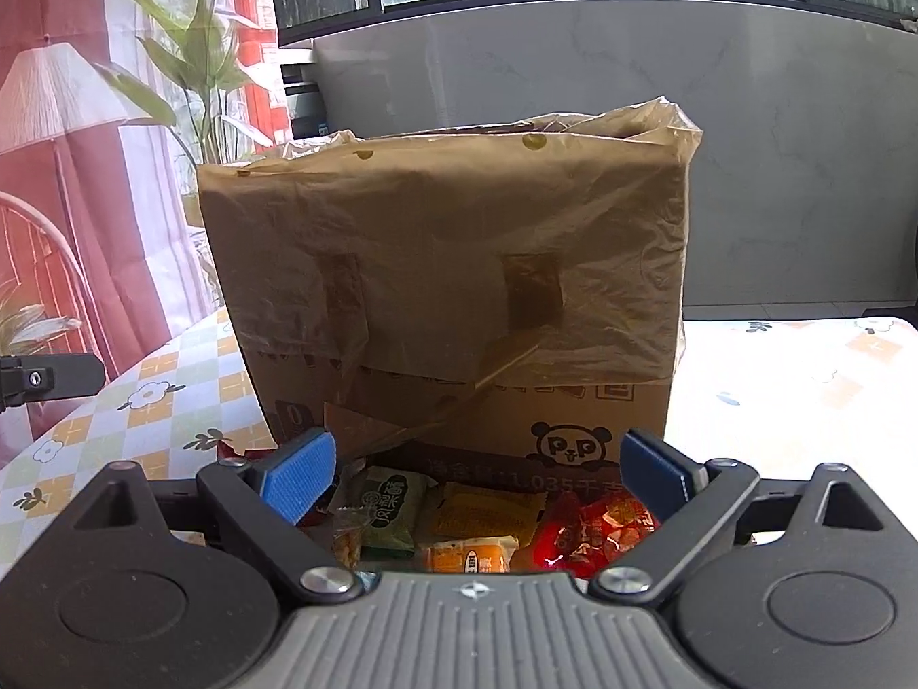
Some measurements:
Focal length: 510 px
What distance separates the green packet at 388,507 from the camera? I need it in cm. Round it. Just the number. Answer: 30
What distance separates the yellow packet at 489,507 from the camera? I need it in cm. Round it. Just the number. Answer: 30
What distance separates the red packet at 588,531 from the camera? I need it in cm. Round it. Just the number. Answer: 27
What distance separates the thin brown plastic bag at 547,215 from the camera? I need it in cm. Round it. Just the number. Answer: 23
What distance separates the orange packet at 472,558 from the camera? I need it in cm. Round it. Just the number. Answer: 24
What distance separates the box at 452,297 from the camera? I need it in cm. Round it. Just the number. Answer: 26
